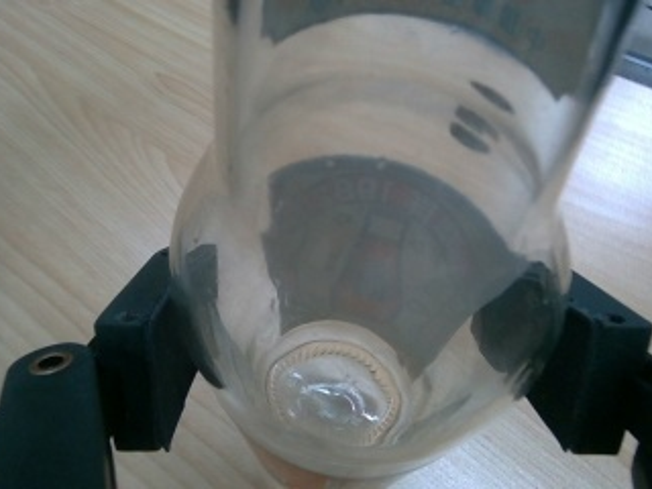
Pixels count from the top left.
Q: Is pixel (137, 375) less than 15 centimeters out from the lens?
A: Yes.
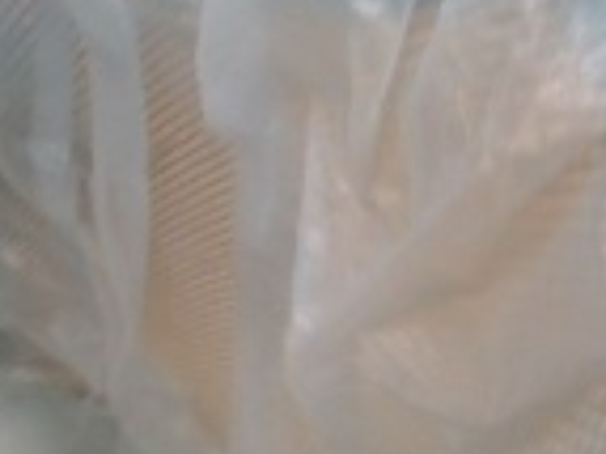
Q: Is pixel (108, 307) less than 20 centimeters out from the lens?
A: No.
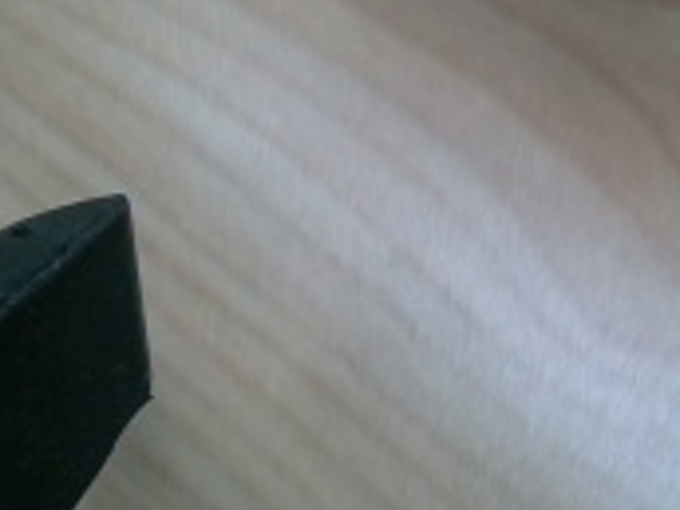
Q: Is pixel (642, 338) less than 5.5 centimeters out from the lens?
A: No.
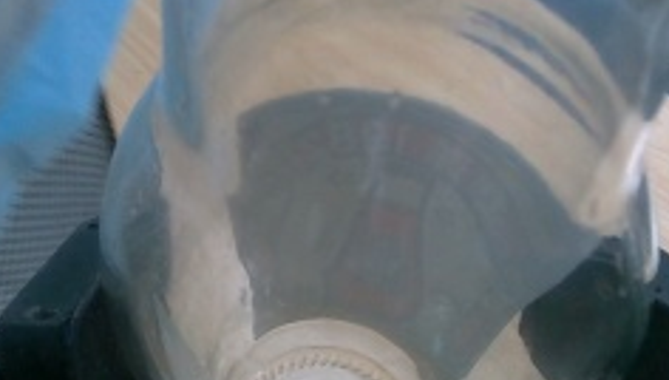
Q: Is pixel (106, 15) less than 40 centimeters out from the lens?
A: Yes.
